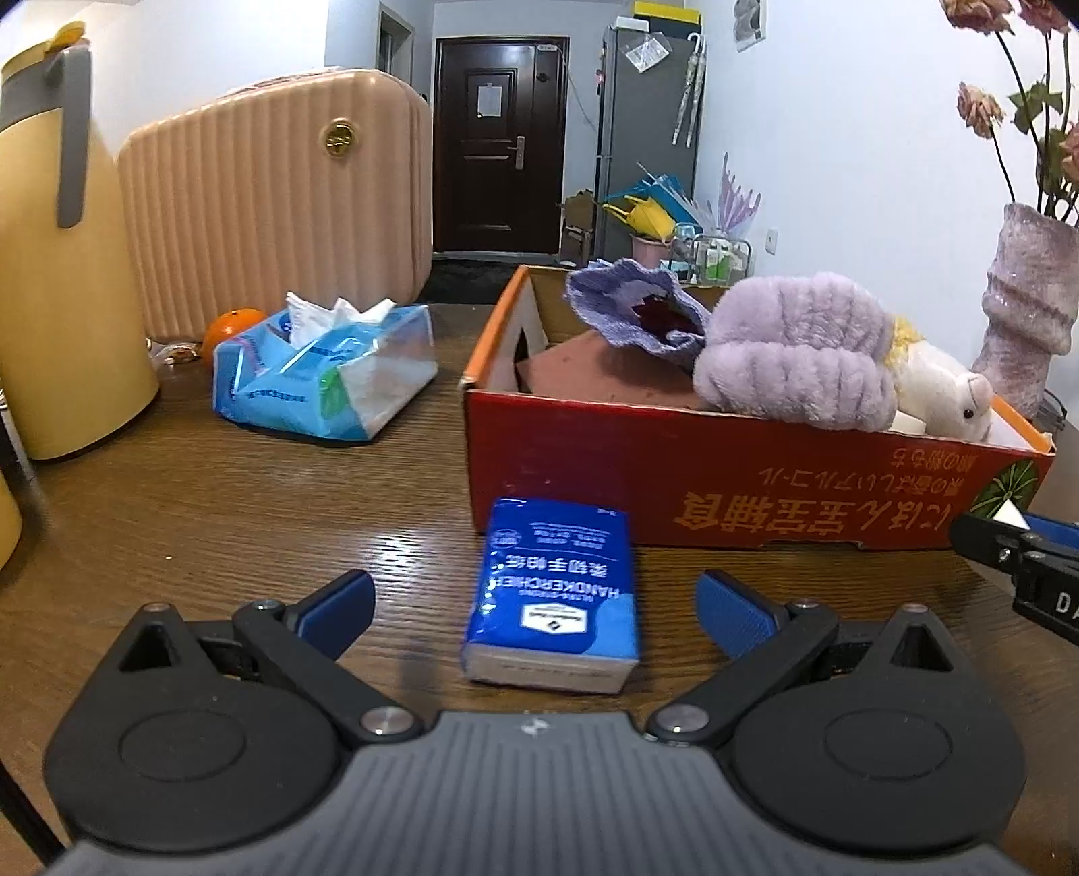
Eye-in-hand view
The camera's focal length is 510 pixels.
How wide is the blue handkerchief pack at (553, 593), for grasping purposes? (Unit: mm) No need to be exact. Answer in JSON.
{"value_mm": 52}
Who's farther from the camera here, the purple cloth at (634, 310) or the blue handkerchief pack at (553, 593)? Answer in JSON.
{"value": "purple cloth"}
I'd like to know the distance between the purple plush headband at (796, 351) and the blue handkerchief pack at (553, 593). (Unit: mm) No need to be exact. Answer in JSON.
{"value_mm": 120}
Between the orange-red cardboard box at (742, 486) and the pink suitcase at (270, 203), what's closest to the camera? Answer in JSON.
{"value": "orange-red cardboard box"}
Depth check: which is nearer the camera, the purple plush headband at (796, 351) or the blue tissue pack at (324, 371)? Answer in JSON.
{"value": "purple plush headband"}
